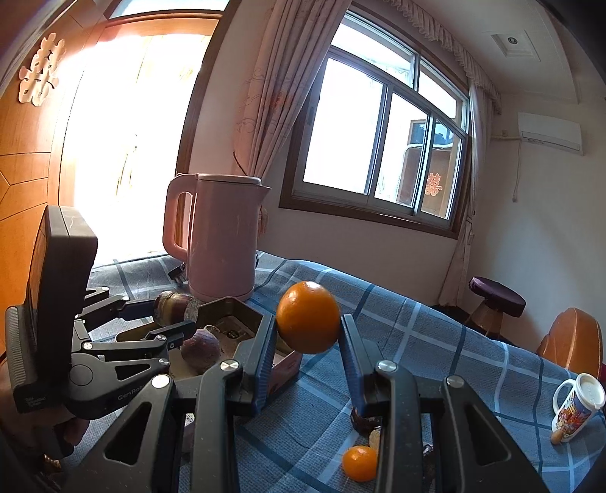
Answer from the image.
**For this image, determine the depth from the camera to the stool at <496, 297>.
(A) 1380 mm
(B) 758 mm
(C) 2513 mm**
(A)

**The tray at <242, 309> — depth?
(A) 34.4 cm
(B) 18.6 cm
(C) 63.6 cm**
(A)

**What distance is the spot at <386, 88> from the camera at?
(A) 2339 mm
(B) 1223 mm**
(B)

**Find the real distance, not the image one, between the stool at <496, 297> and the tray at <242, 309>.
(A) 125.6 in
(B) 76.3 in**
(B)

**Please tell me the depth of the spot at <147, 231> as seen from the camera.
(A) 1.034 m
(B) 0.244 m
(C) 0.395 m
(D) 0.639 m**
(A)

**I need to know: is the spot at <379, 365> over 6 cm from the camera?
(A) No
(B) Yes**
(B)

